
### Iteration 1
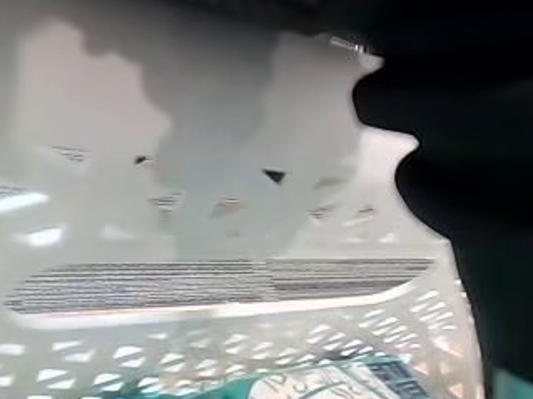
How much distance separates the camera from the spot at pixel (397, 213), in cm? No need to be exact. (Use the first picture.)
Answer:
15
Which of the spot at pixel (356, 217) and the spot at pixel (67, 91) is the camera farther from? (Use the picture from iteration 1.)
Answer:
spot at pixel (356, 217)

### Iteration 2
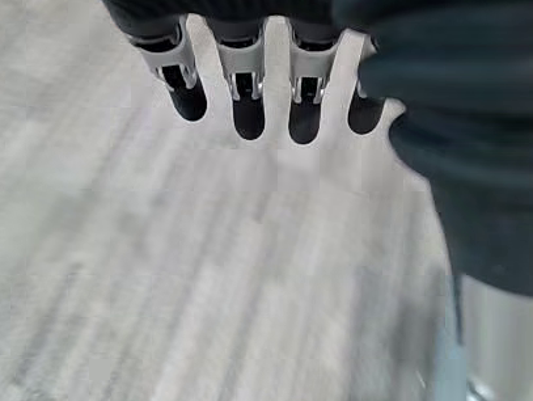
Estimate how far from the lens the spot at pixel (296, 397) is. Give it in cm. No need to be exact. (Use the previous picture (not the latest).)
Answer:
19
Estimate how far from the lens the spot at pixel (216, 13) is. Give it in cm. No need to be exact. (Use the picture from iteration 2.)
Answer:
9
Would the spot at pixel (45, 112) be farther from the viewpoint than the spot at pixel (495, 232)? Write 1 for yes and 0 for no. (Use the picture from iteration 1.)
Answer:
1
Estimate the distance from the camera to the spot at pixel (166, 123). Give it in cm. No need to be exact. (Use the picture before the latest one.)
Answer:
11
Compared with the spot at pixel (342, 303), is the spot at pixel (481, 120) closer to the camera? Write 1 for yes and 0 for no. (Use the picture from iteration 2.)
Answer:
1
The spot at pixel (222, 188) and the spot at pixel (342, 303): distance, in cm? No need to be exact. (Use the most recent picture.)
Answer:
26
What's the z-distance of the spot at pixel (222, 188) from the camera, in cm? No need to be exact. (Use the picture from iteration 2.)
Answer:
66
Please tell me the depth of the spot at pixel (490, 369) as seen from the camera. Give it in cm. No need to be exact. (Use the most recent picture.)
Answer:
8
